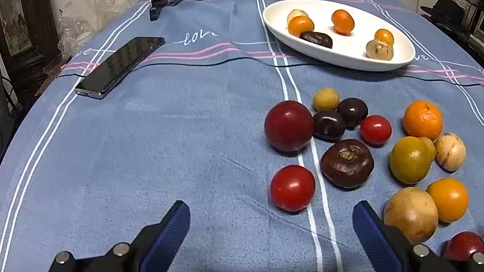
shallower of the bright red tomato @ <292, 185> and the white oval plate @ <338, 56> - the bright red tomato
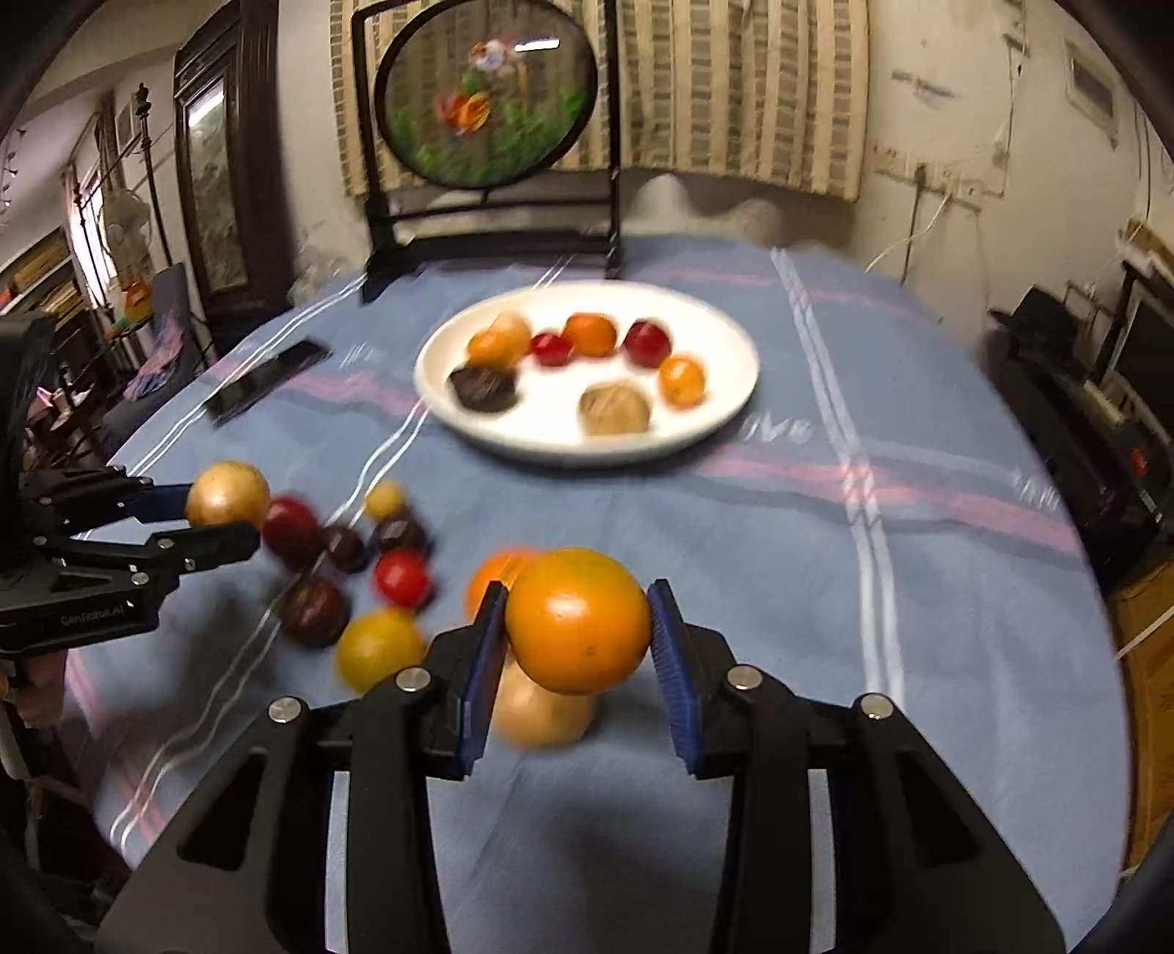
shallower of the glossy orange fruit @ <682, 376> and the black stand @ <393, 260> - the glossy orange fruit
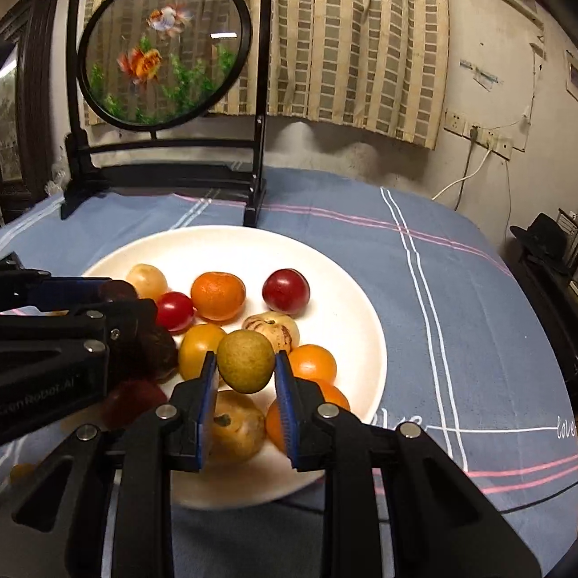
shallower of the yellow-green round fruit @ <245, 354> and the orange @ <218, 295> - the yellow-green round fruit
